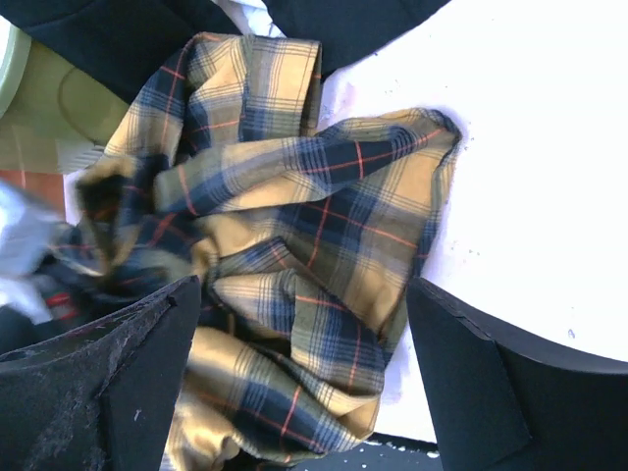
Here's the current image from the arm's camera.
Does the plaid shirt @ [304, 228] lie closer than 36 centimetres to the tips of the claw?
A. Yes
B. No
A
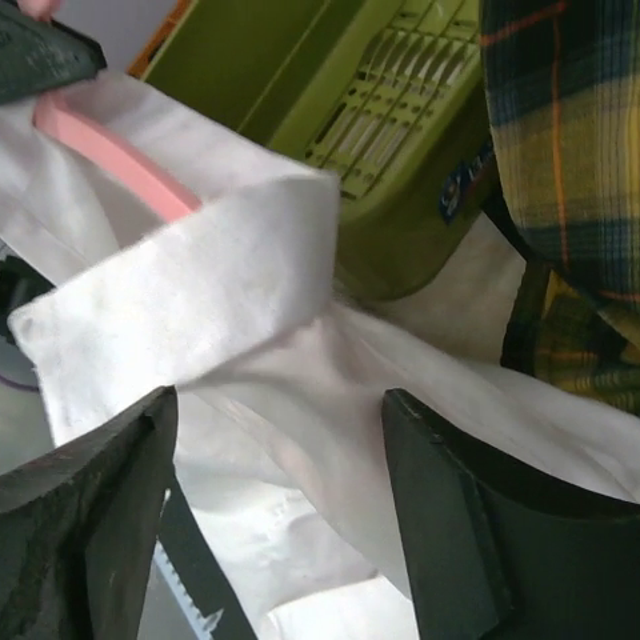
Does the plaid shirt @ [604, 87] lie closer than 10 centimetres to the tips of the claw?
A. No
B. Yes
A
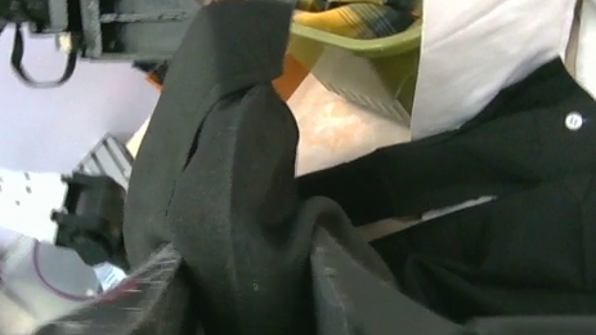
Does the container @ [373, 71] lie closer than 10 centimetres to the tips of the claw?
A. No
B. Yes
A
